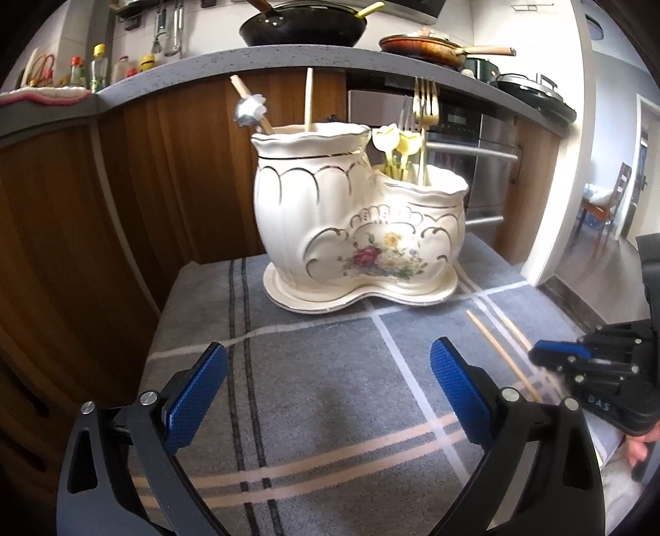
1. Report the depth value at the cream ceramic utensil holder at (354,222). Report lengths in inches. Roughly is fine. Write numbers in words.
Seven inches
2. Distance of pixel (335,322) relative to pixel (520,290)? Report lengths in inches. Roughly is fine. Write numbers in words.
Nine inches
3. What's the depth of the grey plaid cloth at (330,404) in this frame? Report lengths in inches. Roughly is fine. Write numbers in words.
Six inches
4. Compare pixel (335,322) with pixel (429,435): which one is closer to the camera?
Pixel (429,435)
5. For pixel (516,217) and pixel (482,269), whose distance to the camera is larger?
Pixel (516,217)
